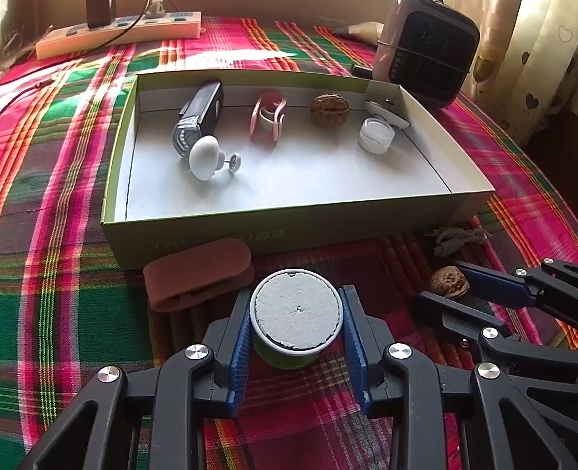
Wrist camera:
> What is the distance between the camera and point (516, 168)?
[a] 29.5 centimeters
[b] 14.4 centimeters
a
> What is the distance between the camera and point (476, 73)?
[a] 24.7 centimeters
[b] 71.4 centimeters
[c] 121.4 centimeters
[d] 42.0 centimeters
d
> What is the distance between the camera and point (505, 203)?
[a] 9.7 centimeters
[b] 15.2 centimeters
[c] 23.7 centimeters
c
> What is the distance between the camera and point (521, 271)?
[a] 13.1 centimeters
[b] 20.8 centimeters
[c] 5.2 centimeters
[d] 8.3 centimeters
a
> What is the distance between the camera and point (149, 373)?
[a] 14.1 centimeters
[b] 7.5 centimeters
b
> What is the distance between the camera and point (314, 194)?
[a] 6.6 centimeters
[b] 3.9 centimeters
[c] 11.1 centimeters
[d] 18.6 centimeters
d
